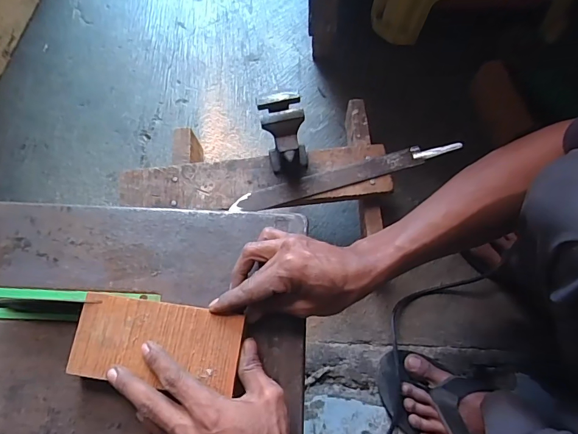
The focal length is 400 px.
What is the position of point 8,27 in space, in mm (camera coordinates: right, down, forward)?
(-541, -365, 763)

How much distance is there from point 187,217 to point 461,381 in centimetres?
45.0

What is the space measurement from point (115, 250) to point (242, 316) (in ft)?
0.55

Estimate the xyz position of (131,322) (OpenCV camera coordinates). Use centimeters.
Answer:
(-15.3, 10.2, 38.4)

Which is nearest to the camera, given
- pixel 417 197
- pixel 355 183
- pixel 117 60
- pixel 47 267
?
pixel 47 267

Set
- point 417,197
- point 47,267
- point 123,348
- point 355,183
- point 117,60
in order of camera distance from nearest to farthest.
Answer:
1. point 123,348
2. point 47,267
3. point 355,183
4. point 417,197
5. point 117,60

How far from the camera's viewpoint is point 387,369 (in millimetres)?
606

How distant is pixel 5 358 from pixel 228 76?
583mm

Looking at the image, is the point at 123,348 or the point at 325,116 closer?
the point at 123,348

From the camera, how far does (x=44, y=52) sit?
0.78m

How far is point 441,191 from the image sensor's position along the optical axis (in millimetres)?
408

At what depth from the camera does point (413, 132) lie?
72.9cm

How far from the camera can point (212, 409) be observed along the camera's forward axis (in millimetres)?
332

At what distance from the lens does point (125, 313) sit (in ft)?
1.27

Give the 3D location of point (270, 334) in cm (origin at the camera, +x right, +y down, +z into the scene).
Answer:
(-1.9, 12.2, 41.1)

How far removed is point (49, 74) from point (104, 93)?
0.11 meters

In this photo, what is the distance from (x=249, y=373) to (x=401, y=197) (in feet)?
1.45

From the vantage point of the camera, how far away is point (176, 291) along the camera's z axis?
0.42 m

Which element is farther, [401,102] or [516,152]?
[401,102]

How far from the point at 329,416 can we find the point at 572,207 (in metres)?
0.46

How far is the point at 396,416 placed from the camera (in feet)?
1.90

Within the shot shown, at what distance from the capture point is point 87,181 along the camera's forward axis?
0.71 meters

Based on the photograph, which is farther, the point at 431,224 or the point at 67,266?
the point at 67,266
